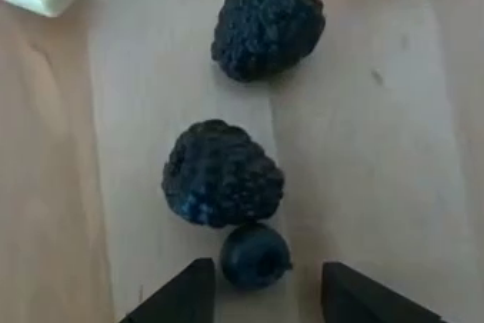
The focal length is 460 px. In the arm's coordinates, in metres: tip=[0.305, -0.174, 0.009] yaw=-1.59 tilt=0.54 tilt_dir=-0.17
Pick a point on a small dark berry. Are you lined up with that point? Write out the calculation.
Small dark berry: at (254, 255)
Where the gripper would land: (269, 279)
Error right in the picture ≈ -0.005 m
Error up in the picture ≈ 0.005 m
Picture right, in the arm's axes = (cos(yaw), sin(yaw)) = (cos(-1.59), sin(-1.59)) = (-0.019, -1.000)
Picture up, in the arm's axes = (-sin(yaw), cos(yaw)) = (1.000, -0.019)
Move = error right × picture right + error up × picture up = -0.005 × (-0.019, -1.000) + 0.005 × (1.000, -0.019) = (0.005, 0.005) m
Goal = tip + move = (0.305, -0.174) + (0.005, 0.005) = (0.310, -0.169) m
Distance to move = √(0.005² + 0.005²) = 0.007 m
Lined up (within 0.02 m)? 0.007 < 0.02, so yes
